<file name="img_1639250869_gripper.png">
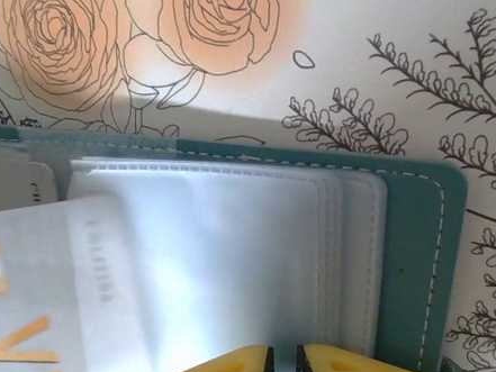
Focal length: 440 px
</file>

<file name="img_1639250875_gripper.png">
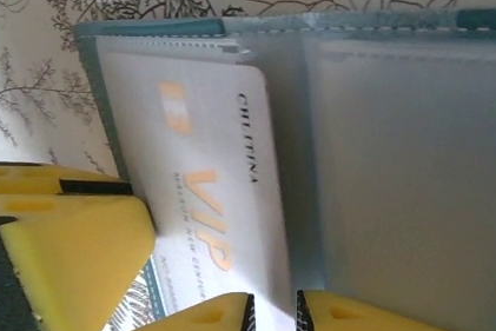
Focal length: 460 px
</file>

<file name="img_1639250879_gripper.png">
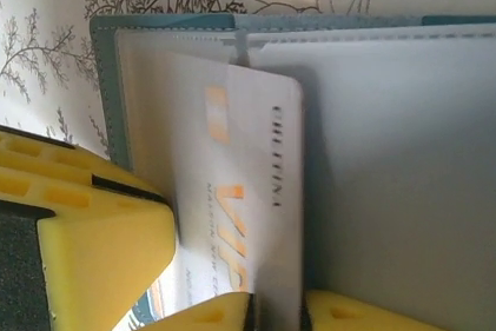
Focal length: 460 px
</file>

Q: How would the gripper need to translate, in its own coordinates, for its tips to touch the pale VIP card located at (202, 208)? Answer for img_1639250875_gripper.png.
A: 2 cm left, 1 cm up, 2 cm forward
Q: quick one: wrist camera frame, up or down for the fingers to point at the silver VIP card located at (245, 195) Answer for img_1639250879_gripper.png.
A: up
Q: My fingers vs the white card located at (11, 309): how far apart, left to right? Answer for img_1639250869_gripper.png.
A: 6 cm left
